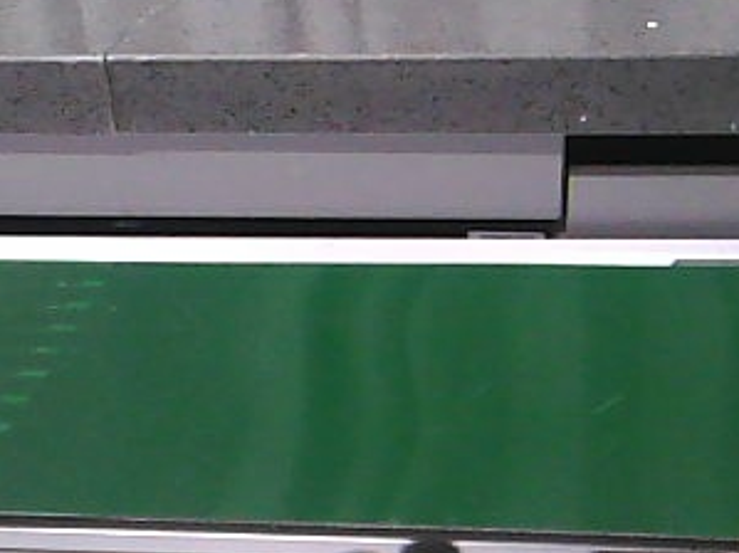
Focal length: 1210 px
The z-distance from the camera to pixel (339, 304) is 15.9 inches.
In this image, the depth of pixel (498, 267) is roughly 16.6 inches.
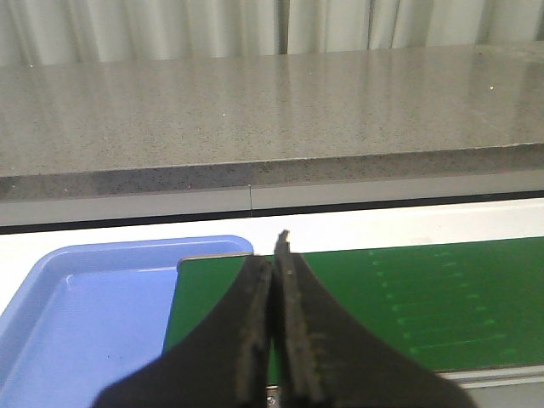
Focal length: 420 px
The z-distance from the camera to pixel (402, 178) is 23.8 inches.
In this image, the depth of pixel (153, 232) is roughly 23.5 inches.
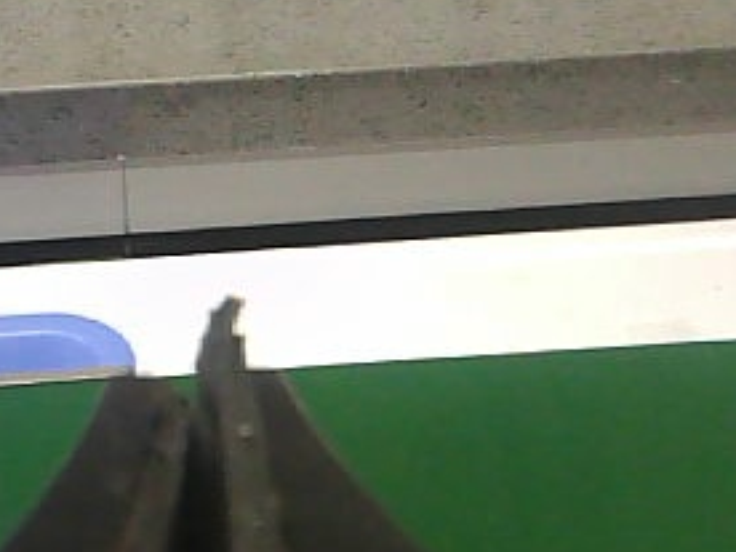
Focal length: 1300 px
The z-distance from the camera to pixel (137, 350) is 22.0 inches.
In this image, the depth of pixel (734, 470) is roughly 16.4 inches.
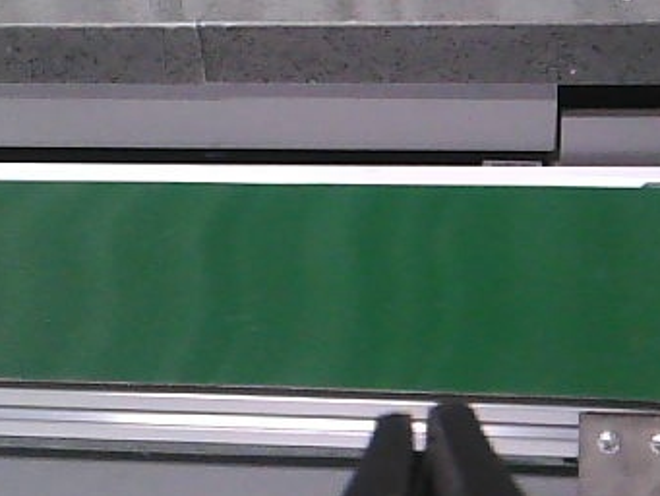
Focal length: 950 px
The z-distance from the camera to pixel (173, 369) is 12.7 inches.
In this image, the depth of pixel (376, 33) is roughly 22.4 inches.
